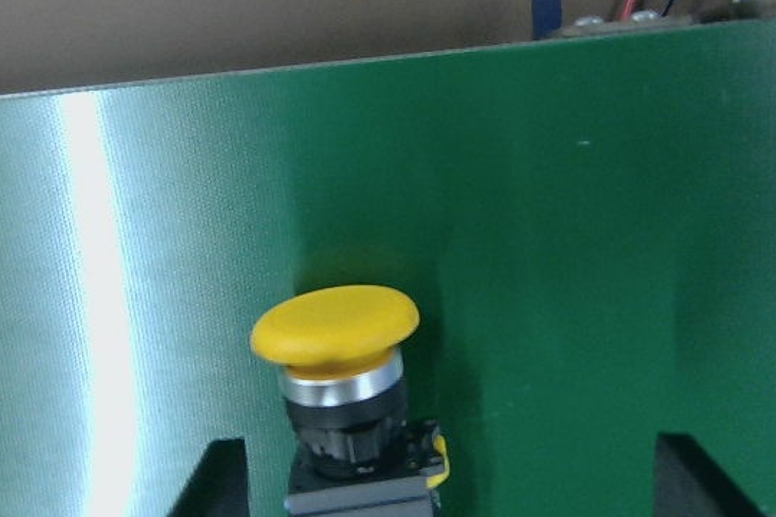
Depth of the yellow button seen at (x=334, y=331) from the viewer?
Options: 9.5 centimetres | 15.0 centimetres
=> 15.0 centimetres
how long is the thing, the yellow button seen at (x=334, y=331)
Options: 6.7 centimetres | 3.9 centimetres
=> 3.9 centimetres
